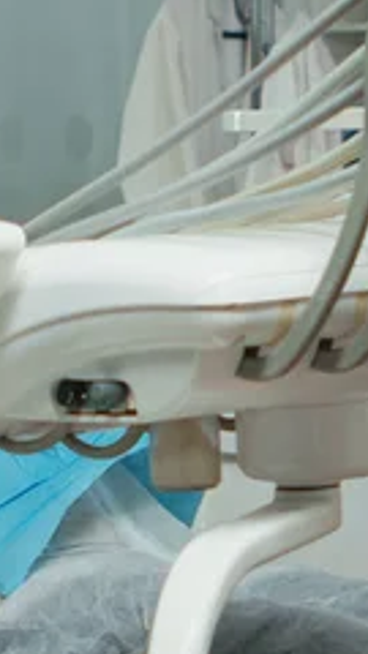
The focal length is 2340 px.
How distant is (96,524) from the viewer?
7.46ft

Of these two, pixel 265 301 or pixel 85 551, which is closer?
pixel 265 301

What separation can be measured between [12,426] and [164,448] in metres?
0.11

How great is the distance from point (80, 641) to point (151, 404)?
55 centimetres

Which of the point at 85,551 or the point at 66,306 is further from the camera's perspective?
the point at 85,551

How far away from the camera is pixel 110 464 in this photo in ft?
7.44

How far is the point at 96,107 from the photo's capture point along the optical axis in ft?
15.7

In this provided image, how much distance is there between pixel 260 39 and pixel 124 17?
31 cm

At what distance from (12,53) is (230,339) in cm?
341

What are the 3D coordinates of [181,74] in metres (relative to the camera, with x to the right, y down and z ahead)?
(-0.01, -0.51, 4.68)

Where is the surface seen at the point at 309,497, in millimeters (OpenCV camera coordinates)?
(76, 103, 1431)

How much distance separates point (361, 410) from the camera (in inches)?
56.5

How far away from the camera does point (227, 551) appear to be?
1.35 m

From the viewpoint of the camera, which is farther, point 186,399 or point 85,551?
point 85,551

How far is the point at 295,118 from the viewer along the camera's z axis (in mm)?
1356

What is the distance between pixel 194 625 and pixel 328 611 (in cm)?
43

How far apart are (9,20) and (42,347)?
11.1ft

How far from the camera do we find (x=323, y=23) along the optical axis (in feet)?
4.49

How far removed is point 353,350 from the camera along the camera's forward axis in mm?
1290

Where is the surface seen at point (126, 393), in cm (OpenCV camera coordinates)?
(-3, 4, 130)

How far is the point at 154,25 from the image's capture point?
471 centimetres
